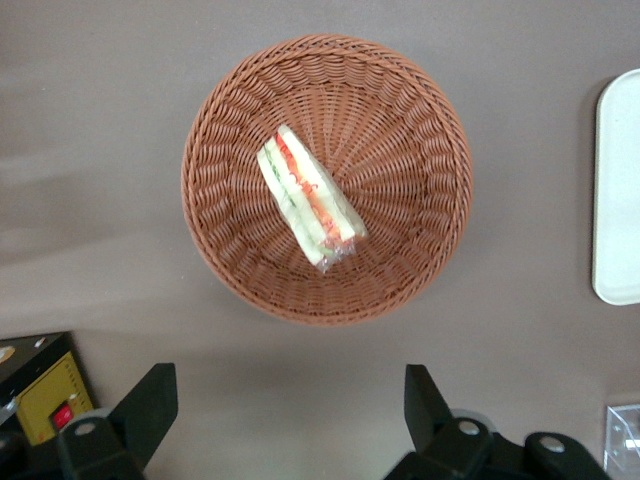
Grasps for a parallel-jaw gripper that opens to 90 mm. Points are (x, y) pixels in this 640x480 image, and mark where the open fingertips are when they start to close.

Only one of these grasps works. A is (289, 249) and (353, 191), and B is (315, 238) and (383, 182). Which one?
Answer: A

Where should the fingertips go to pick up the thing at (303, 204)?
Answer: [[283, 236], [355, 202]]

